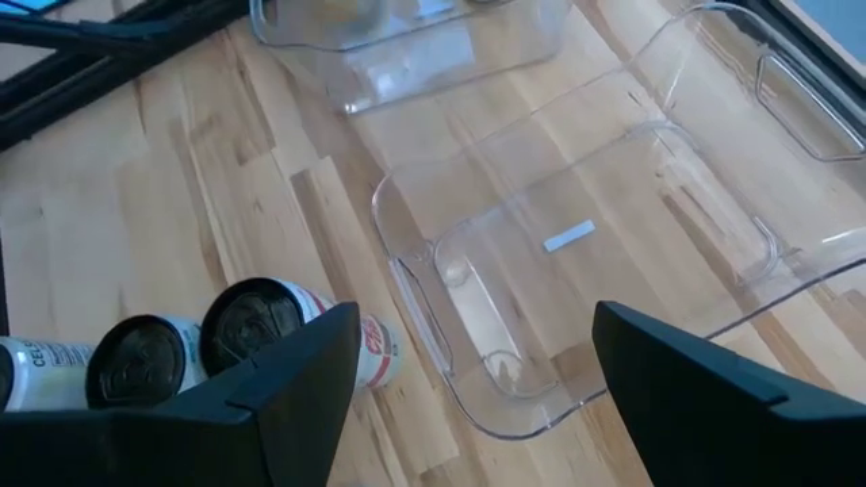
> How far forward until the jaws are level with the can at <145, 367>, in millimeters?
79
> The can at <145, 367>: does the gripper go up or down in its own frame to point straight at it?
down
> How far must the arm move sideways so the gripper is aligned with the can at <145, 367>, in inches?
6.0 to the left
